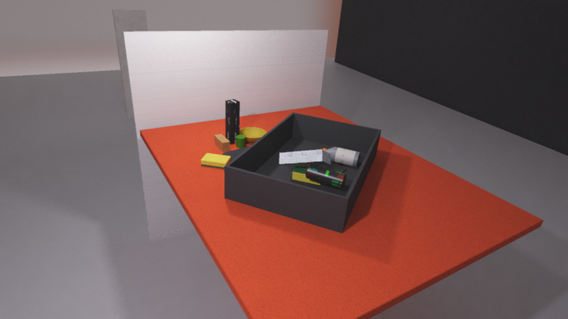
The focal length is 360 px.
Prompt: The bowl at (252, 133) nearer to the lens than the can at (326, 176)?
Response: no

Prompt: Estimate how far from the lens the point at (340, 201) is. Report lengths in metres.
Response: 1.02 m.

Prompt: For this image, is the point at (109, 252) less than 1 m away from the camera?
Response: no

